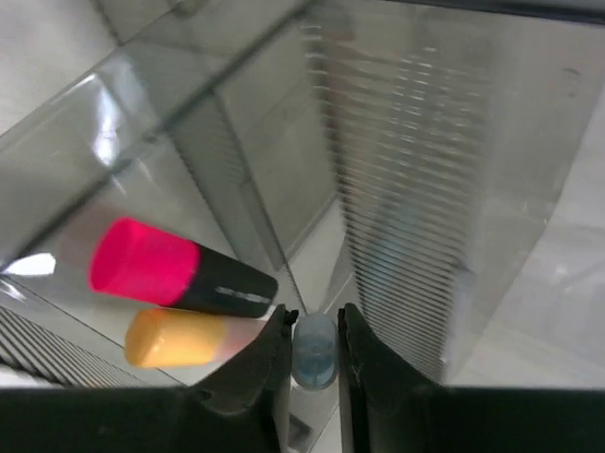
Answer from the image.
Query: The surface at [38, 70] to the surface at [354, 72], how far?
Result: Estimated: 12.3 centimeters.
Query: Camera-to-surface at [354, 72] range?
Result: Maybe 11.0 centimeters.
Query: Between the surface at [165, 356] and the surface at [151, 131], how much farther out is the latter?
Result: by 4.7 centimeters
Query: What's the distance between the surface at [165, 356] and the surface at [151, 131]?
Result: It comes to 10.7 centimeters.
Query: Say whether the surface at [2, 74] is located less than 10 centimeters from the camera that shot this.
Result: no
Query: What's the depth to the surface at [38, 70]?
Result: Estimated at 16.2 centimeters.
